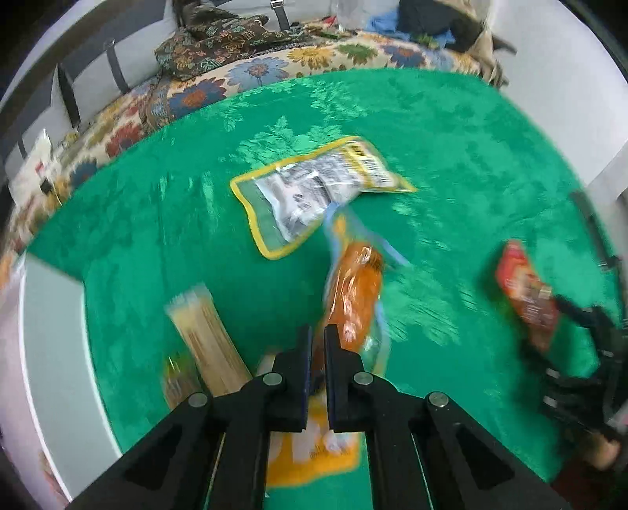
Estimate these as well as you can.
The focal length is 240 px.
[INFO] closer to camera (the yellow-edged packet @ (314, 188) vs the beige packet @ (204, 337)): The beige packet
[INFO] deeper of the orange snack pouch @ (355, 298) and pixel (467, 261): Pixel (467, 261)
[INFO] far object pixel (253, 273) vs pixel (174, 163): Pixel (174, 163)
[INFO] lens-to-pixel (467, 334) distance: 17.5 centimetres
